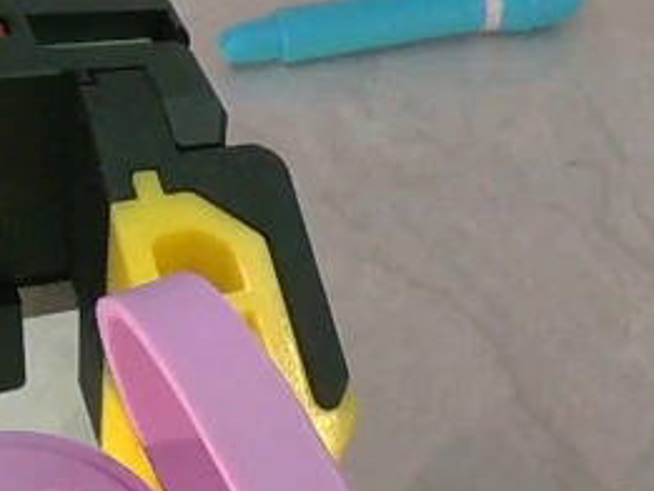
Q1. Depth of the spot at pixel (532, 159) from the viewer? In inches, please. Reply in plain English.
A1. 22.7 inches.

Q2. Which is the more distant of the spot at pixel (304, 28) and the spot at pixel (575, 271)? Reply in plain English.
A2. I'd go with the spot at pixel (304, 28).

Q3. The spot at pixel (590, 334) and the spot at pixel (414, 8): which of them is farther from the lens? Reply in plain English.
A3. I'd go with the spot at pixel (414, 8).

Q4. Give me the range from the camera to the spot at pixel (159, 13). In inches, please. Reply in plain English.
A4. The depth is 6.2 inches.

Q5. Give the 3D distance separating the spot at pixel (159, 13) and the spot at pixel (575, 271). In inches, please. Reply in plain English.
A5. That's roughly 15.4 inches.

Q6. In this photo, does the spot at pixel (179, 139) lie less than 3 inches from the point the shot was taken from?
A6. no

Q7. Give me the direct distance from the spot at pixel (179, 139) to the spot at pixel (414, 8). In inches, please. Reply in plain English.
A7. That's roughly 19.8 inches.

